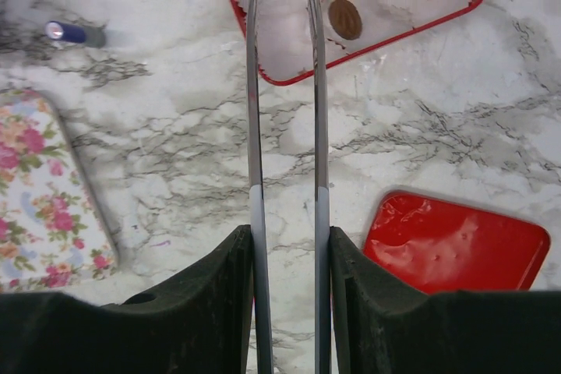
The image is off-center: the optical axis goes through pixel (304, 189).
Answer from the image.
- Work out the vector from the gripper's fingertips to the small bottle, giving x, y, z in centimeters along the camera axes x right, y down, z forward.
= (-18.4, -15.1, 14.0)
